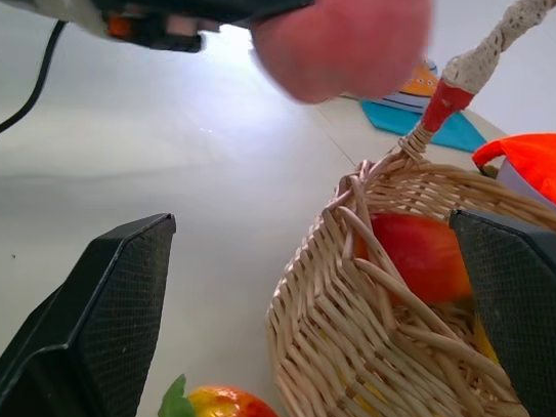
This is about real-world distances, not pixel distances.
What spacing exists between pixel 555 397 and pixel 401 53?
0.11m

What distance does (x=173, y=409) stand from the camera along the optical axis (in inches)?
6.53

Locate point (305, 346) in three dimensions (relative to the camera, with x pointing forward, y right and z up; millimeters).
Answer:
(193, 13, -66)

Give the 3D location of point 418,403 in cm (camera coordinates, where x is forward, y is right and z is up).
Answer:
(14.7, 5.2, -7.2)

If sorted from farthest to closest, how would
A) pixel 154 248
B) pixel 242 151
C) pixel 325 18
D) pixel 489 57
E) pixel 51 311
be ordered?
pixel 242 151
pixel 489 57
pixel 325 18
pixel 154 248
pixel 51 311

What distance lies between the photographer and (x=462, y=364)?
0.14m

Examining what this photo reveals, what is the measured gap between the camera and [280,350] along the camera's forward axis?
214 mm

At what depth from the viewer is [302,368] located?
194mm

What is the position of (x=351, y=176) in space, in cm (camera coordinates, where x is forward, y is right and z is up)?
(21.7, 4.0, 1.7)

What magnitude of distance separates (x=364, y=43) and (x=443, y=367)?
0.11m

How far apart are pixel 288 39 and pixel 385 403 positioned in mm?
139

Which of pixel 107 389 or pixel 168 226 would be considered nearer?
pixel 107 389

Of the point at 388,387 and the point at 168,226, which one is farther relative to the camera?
the point at 388,387

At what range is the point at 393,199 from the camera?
0.28 m

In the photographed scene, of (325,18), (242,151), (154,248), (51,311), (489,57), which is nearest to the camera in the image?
(51,311)

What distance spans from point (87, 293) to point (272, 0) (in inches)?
4.20

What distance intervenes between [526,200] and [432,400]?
0.599 ft

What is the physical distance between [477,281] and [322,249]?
109 mm

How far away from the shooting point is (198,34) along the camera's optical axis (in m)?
0.20

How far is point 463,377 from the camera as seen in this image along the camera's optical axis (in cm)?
13.8

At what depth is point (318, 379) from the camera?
0.603 ft

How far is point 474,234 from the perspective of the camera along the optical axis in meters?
0.09
